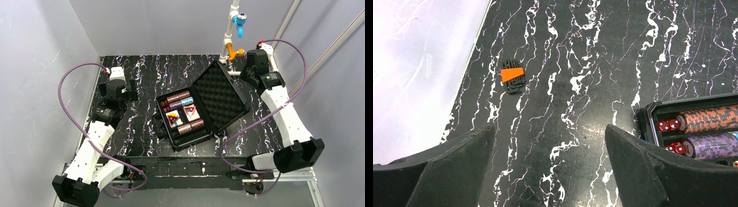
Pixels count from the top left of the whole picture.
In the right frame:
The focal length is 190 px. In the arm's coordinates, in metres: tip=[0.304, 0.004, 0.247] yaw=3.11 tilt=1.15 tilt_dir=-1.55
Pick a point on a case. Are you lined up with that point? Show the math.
Case: pixel (648, 117)
Where the gripper would land, going straight down: (562, 144)
Offset right in the picture ~ 0.150 m
Offset up in the picture ~ 0.042 m
Picture right, in the arm's axes = (cos(yaw), sin(yaw)) = (cos(3.11), sin(3.11)) = (-1.000, 0.032)
Picture up, in the arm's axes = (-sin(yaw), cos(yaw)) = (-0.032, -1.000)
Move = offset right * picture right + offset up * picture up = 0.150 * (-1.000, 0.032) + 0.042 * (-0.032, -1.000) = (-0.151, -0.037) m
Goal = tip + move = (0.304, 0.004) + (-0.151, -0.037) = (0.153, -0.033) m
Distance to move = sqrt((-0.151)**2 + (-0.037)**2) = 0.155 m
Lined up (within 0.02 m)? 0.155 >= 0.02, so no
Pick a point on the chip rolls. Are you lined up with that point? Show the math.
Chip rolls: pixel (709, 118)
Where the gripper would land, going straight down: (562, 144)
Offset right in the picture ~ 0.248 m
Offset up in the picture ~ 0.038 m
Picture right, in the arm's axes = (cos(yaw), sin(yaw)) = (cos(3.11), sin(3.11)) = (-1.000, 0.032)
Picture up, in the arm's axes = (-sin(yaw), cos(yaw)) = (-0.032, -1.000)
Move = offset right * picture right + offset up * picture up = 0.248 * (-1.000, 0.032) + 0.038 * (-0.032, -1.000) = (-0.249, -0.030) m
Goal = tip + move = (0.304, 0.004) + (-0.249, -0.030) = (0.055, -0.026) m
Distance to move = sqrt((-0.249)**2 + (-0.030)**2) = 0.251 m
Lined up (within 0.02 m)? 0.251 >= 0.02, so no
